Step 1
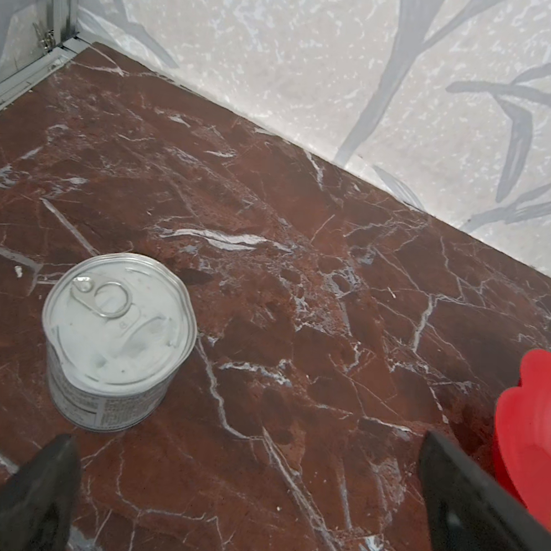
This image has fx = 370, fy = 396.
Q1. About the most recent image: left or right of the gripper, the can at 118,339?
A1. The answer is left.

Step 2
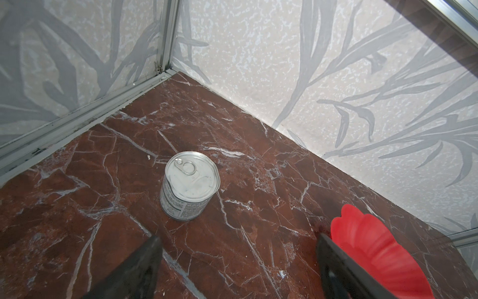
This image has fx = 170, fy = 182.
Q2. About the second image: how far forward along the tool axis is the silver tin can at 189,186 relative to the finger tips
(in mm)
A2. Around 115 millimeters forward.

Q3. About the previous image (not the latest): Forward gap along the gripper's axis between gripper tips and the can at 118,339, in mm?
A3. Looks like 86 millimeters.

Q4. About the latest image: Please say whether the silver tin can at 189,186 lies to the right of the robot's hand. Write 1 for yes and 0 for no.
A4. 0

